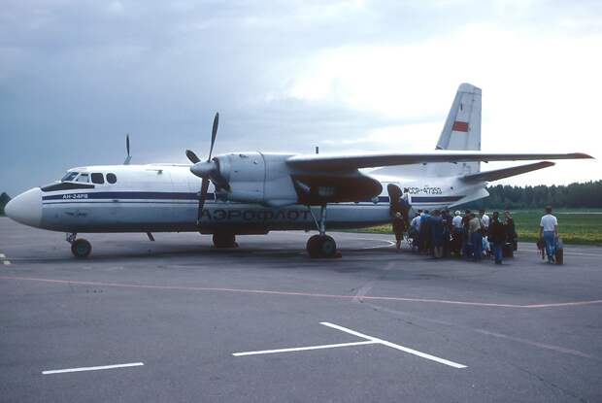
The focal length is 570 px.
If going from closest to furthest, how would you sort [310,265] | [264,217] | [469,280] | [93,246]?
[469,280] < [310,265] < [264,217] < [93,246]

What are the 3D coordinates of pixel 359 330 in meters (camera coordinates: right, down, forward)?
(0.88, 1.93, 8.57)

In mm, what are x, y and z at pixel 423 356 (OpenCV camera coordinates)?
(1515, 1916, 7062)

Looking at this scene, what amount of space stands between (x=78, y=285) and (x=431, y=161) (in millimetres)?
12548

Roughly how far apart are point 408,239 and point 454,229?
422 cm

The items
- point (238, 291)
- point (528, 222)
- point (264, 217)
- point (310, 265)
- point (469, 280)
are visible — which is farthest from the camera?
point (528, 222)

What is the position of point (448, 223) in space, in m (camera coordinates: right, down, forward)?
(5.77, 0.88, 22.47)

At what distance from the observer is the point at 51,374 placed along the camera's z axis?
619 cm

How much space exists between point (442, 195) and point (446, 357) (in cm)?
2058

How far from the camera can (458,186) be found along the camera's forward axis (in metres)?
27.3

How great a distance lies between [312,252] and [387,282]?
7.56m

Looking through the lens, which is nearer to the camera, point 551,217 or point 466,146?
point 551,217

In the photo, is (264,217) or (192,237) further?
(192,237)

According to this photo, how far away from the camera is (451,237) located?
22.8m

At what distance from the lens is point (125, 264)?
18.4m

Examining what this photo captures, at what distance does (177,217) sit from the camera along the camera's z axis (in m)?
21.8

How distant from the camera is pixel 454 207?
28.3 metres

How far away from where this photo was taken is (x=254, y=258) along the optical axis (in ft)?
69.1

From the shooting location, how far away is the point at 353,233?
43.6 m

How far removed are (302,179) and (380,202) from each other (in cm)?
529

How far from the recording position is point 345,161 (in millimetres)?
20797

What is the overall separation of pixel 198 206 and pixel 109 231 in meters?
3.39

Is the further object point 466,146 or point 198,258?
point 466,146
